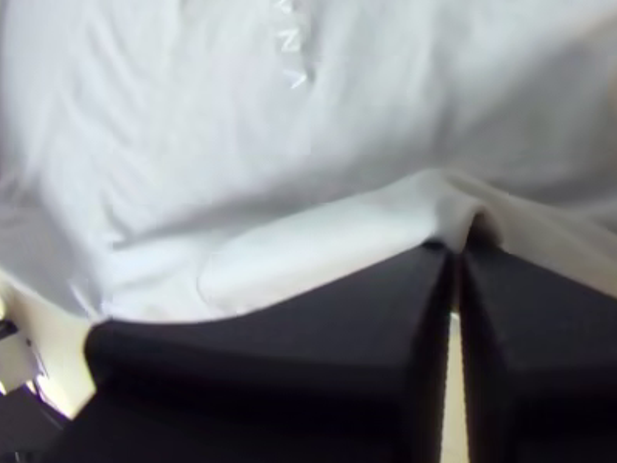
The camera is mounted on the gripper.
[INFO] range to pixel column 126, row 73: 11.0 in
[INFO] pixel column 412, row 147 z-depth: 7.6 in
[INFO] pixel column 546, row 27 or pixel column 6, row 188 in front: Pixel column 546, row 27
[INFO] pixel column 401, row 36 distance to camera: 7.1 in
[INFO] line length pixel column 6, row 188 to pixel column 412, row 147: 14.9 in
[INFO] closest between pixel column 102, row 178 and pixel column 415, row 124: Pixel column 415, row 124
[INFO] true distance pixel column 401, row 36 to pixel column 102, row 178: 8.8 in
